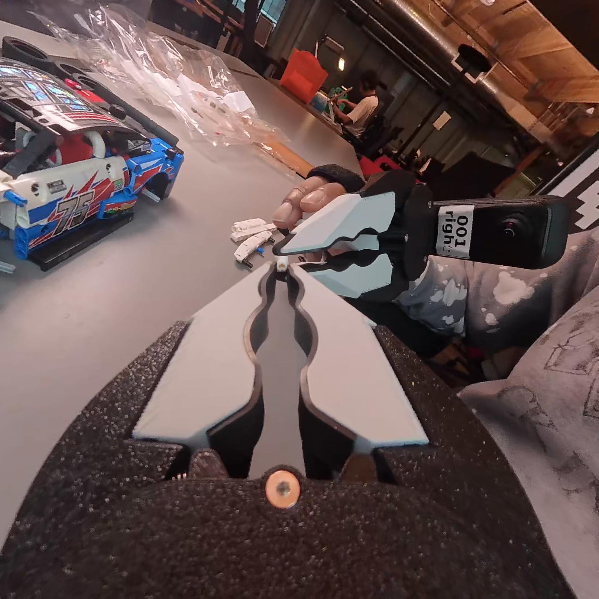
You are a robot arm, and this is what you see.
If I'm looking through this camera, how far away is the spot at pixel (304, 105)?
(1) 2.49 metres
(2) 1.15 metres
1
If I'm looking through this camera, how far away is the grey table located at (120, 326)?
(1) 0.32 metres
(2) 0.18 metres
2
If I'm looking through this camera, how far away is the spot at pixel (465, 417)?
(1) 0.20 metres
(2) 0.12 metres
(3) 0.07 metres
3
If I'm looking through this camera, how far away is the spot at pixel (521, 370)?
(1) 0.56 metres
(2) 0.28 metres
2
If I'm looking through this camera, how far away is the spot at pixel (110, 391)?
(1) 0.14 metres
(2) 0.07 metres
2
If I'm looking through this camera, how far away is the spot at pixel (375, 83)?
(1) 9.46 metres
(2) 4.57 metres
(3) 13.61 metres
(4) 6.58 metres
2
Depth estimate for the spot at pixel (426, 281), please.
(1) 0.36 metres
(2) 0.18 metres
1
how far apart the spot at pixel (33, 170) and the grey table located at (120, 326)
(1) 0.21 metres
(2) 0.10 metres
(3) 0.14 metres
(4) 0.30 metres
2
